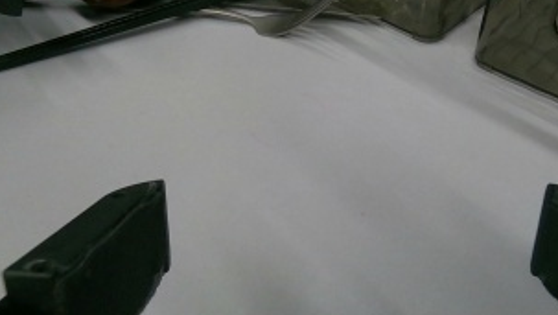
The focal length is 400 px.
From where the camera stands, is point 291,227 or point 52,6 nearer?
point 291,227

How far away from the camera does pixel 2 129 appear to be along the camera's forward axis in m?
0.237

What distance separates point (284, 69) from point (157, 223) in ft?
0.535

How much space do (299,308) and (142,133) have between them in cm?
12.6

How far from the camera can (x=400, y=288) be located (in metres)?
0.138

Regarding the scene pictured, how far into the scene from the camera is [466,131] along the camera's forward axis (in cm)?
17.7

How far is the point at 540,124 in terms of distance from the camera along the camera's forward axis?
0.172m

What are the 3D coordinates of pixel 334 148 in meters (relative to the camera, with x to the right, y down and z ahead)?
(0.026, -0.004, 0.185)

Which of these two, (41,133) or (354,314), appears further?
(41,133)

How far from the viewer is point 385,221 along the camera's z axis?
0.510 ft

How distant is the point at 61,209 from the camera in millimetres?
191

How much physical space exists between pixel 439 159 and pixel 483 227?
36mm

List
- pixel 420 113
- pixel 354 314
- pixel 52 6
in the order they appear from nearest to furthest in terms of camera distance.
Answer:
pixel 354 314, pixel 420 113, pixel 52 6

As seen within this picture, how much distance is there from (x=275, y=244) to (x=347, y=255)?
0.094 feet

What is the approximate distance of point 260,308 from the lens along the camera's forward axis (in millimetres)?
143

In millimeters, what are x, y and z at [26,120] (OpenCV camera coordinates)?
(-143, -21, 239)

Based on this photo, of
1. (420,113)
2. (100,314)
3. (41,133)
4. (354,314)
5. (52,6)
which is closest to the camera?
(100,314)

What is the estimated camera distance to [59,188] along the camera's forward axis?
0.199 metres

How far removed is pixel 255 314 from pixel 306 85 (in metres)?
0.122

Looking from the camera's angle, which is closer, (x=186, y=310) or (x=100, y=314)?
(x=100, y=314)

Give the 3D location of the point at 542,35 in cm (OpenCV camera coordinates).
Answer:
(11.8, -5.5, 17.1)

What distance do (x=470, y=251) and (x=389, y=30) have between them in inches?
5.68

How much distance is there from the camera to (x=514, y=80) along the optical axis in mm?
192
